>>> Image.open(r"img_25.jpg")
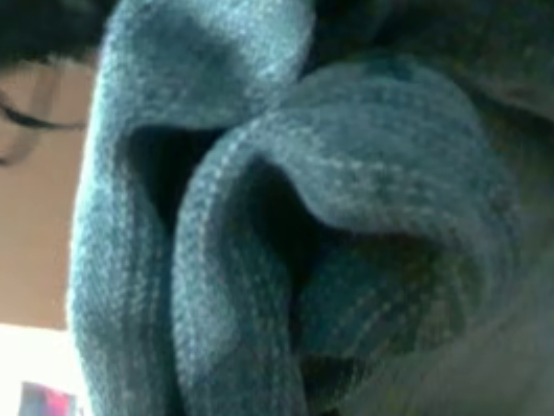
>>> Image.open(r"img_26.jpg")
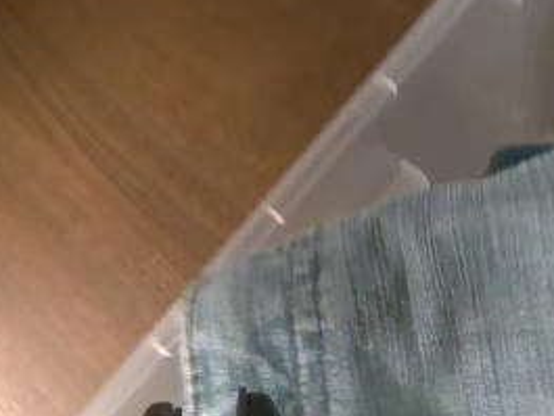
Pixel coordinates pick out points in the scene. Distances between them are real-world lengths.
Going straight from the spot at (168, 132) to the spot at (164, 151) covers 1.2cm.
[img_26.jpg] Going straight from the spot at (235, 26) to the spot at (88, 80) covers 9.9cm.
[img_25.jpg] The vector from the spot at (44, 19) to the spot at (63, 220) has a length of 53.1cm.
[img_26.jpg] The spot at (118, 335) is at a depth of 34.9cm.
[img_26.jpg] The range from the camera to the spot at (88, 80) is 41.5cm.
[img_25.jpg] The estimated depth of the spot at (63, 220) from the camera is 77.5cm.
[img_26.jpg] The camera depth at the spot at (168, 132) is 38.4cm.
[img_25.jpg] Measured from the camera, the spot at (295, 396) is 7.1cm away.
